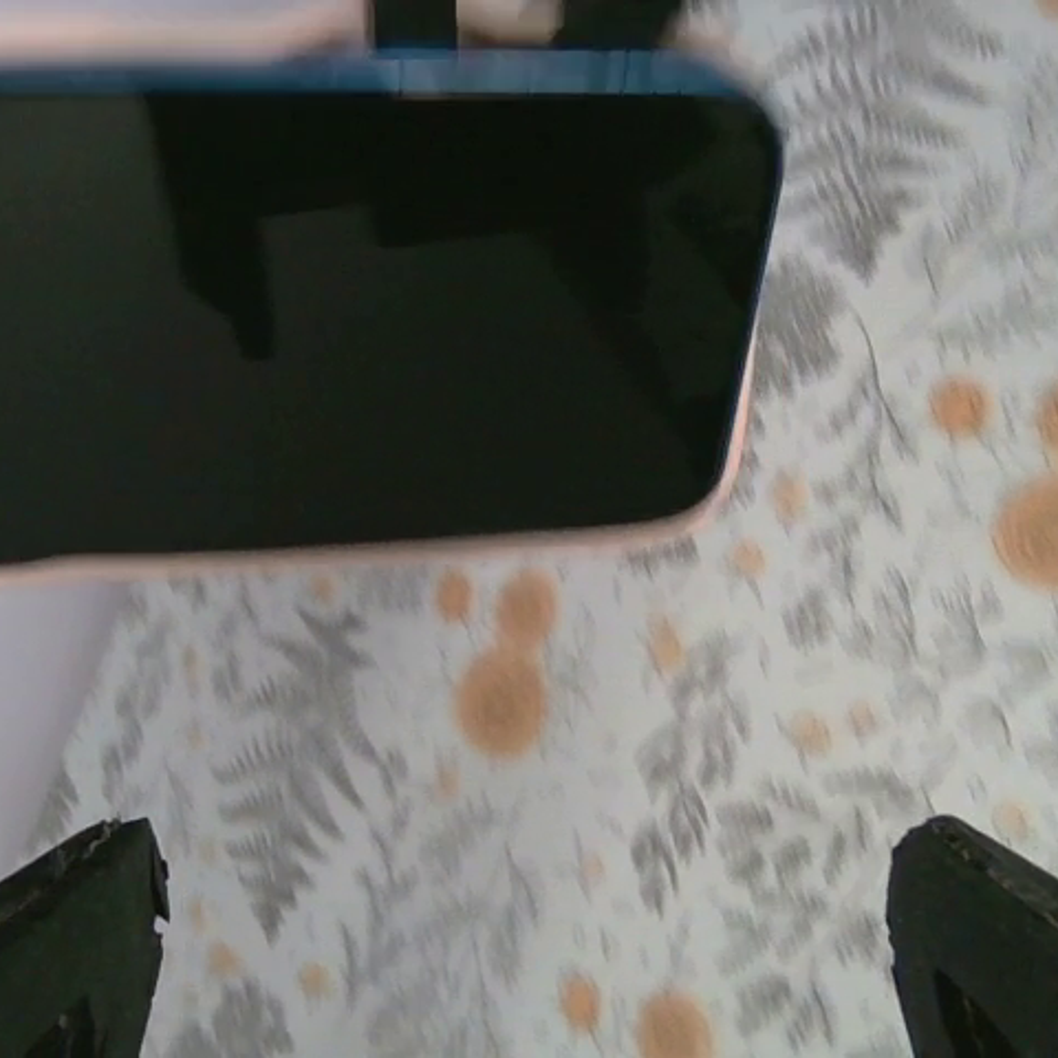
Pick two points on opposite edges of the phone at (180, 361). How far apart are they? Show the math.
Physical size ≈ 6.7 cm
Edge pixels: (170, 72), (187, 555)
Apparent size = √((187 - 170)² + (555 - 72)²) = 483 px
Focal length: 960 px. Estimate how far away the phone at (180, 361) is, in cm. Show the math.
Depth = focal length × physical size / apparent size = 960 × 6.7 / 483 = 13.3 cm
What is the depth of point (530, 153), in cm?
11.6
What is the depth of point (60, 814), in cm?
54.2
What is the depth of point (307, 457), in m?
0.137
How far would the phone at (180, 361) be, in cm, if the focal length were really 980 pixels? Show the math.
Depth = focal length × physical size / apparent size = 980 × 6.7 / 483 = 13.6 cm
